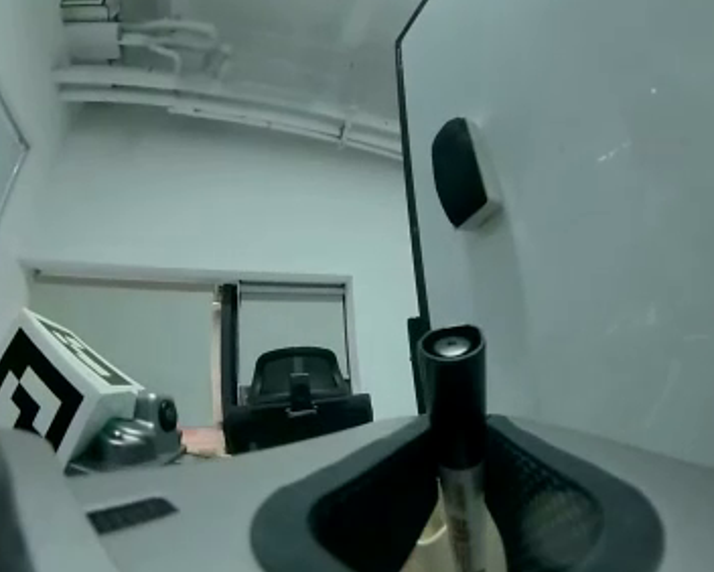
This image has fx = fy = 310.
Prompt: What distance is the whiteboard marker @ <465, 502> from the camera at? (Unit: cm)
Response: about 9.4 cm

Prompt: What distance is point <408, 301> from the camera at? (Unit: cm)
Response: about 228.9 cm

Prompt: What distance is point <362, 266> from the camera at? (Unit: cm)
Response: about 226.4 cm

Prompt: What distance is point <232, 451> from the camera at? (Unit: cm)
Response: about 100.6 cm

